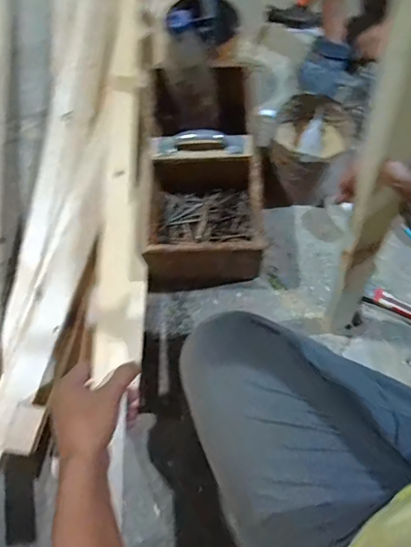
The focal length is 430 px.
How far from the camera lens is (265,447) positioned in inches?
18.99

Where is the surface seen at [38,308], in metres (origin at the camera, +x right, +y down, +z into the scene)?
(-0.228, 0.046, 0.641)

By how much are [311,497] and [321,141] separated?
0.510 meters

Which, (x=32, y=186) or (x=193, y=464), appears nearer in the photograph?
(x=193, y=464)

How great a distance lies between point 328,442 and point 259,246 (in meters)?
0.257

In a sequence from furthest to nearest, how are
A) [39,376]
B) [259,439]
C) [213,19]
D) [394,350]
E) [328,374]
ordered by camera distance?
[213,19] > [394,350] > [39,376] > [328,374] > [259,439]

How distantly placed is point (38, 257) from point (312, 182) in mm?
434

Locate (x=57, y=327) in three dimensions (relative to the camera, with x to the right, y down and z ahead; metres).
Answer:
(-0.188, 0.069, 0.599)

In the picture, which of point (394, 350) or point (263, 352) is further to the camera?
point (394, 350)

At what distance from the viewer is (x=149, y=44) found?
74.8cm

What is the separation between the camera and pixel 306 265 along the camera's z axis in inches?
27.66

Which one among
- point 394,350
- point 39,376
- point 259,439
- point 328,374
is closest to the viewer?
point 259,439

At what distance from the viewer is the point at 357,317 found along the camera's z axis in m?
0.660

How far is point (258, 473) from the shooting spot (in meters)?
0.477

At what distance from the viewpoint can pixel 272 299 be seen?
0.692m

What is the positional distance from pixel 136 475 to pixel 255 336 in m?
0.282

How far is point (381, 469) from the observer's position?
1.614ft

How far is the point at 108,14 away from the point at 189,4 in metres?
0.181

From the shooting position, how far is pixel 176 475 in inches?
24.86

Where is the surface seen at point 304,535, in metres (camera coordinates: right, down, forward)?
(0.119, 0.303, 0.507)

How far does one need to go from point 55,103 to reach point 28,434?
565 millimetres

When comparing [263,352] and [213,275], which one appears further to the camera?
[213,275]

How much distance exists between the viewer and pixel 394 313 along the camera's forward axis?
65.6cm
